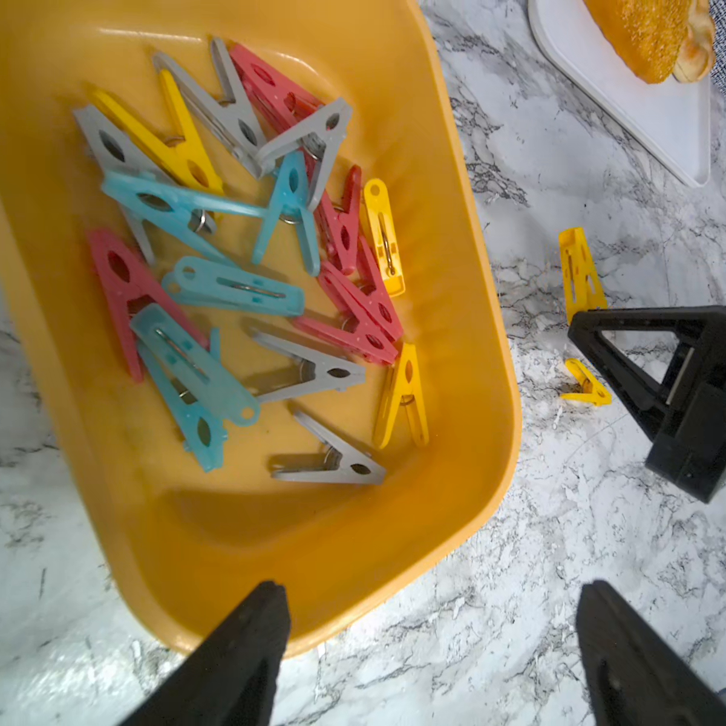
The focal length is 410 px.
Please state the horizontal and vertical adjustment that aligns the gripper's axis with the teal clothespin @ (205, 283).
Options: left by 84 mm, up by 45 mm | right by 84 mm, up by 45 mm | right by 84 mm, down by 45 mm | left by 84 mm, down by 45 mm
left by 84 mm, up by 45 mm
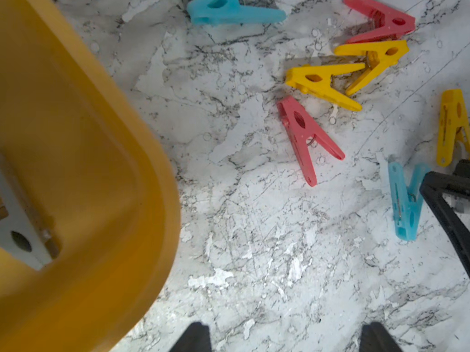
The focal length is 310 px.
Please state the horizontal and vertical adjustment that aligns the gripper's axis with the teal clothespin @ (217, 9).
Options: right by 32 mm, up by 82 mm | left by 32 mm, down by 82 mm | right by 32 mm, down by 82 mm | left by 32 mm, up by 82 mm
left by 32 mm, up by 82 mm
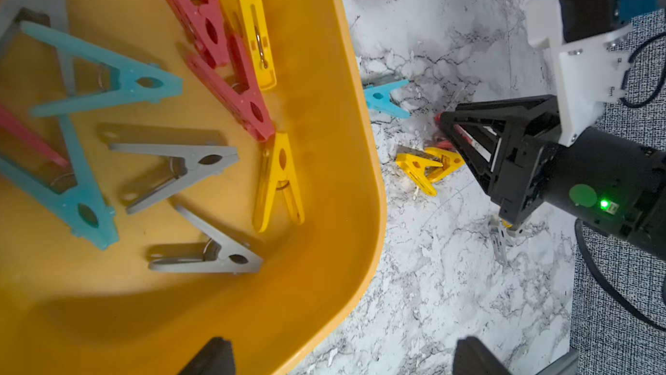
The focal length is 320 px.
Please state the horizontal and vertical adjustment that aligns the gripper's axis with the teal clothespin @ (79, 206).
Options: right by 103 mm, up by 17 mm | left by 103 mm, up by 17 mm
left by 103 mm, up by 17 mm
